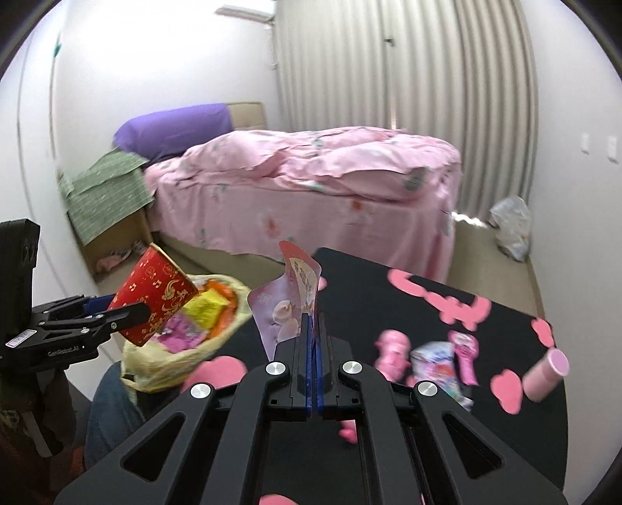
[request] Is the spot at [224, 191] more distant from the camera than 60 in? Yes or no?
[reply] No.
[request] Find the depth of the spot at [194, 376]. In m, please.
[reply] Looks like 0.244 m.
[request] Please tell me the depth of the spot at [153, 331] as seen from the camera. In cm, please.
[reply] Its depth is about 18.3 cm.
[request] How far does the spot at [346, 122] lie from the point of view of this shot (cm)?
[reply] Roughly 218.9 cm from the viewpoint.
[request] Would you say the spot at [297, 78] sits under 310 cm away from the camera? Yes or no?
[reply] Yes.
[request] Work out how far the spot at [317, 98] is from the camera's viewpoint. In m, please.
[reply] Roughly 2.205 m.
